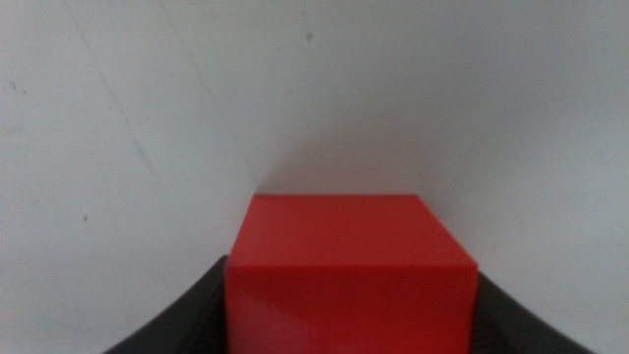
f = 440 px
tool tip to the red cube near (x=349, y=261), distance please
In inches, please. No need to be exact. 1 inch.
